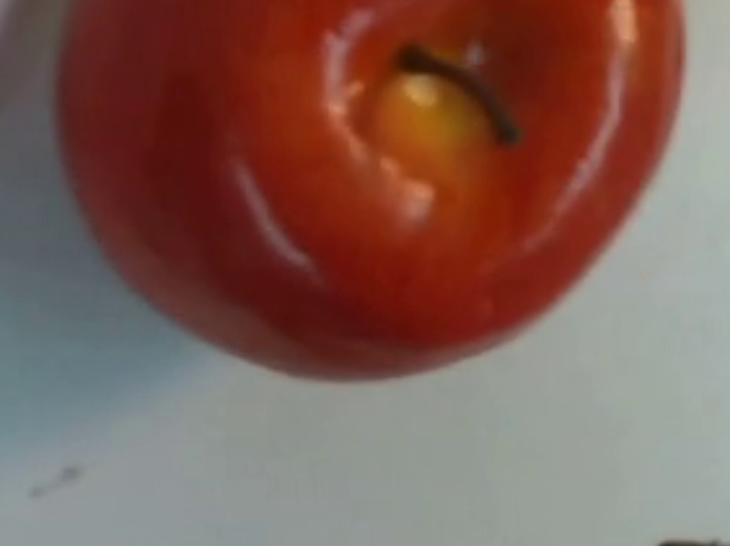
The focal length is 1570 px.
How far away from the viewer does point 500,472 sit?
270mm

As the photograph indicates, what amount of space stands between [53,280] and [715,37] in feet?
0.393

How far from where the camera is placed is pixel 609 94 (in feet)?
0.638

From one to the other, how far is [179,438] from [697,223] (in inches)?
3.82

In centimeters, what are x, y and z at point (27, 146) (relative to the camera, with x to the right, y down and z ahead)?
(-5.2, -2.0, 23.9)

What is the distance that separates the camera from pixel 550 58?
19.3cm

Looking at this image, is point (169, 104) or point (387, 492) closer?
point (169, 104)

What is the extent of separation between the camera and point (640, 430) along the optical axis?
0.278 meters

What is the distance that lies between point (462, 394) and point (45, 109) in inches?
3.31

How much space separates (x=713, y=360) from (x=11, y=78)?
0.426 ft

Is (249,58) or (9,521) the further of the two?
(9,521)

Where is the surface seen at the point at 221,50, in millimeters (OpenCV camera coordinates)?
(-17, -26, 183)

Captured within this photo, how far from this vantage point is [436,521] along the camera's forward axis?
0.873 ft

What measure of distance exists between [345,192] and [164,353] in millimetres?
75

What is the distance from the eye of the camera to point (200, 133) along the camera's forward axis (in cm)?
18.4

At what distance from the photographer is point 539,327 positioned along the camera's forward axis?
10.65 inches

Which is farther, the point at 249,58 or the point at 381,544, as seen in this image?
the point at 381,544

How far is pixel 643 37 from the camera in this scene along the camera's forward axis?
19.6cm

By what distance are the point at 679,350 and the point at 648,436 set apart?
0.016 metres

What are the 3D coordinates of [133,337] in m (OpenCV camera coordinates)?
(-0.037, 0.010, 0.247)

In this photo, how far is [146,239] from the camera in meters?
0.194
